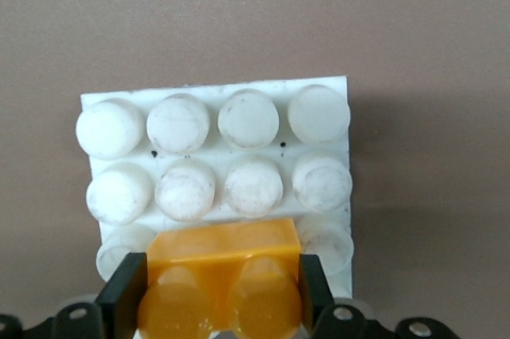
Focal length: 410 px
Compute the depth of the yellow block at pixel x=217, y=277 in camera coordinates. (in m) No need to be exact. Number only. 0.15
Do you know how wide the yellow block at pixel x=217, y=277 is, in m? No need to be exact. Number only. 0.05
